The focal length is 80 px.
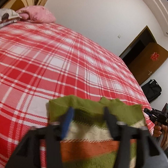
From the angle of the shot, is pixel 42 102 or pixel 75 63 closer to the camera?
pixel 42 102

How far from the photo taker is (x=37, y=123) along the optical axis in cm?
11.4

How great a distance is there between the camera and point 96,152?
10.9cm

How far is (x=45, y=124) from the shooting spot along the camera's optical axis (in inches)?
4.73

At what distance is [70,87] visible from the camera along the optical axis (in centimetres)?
22.3

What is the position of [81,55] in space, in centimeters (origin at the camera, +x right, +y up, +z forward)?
(-1.2, 15.6, 41.6)

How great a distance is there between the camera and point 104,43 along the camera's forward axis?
6.150 ft

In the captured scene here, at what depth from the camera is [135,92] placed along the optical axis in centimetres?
54.6

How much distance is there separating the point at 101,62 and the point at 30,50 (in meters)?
0.44

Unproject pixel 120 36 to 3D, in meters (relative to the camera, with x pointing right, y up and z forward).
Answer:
(0.984, 1.331, 1.708)

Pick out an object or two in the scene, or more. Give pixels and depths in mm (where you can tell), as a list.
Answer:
- brown door (148,58): 1908 mm
- grey patterned pillow (1,19)
- pink blanket (37,14)
- small knitted garment (90,130): 142 mm
- red plaid bedspread (51,64): 236 mm
- black bag (152,90): 1584 mm

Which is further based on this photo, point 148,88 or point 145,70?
point 145,70

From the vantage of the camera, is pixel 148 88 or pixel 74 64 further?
pixel 148 88

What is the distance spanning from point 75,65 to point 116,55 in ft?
4.26

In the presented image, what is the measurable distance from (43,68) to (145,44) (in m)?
4.82

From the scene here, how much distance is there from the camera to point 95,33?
1.65m

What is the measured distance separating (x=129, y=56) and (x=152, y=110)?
4118 mm

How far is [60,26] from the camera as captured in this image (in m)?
0.72
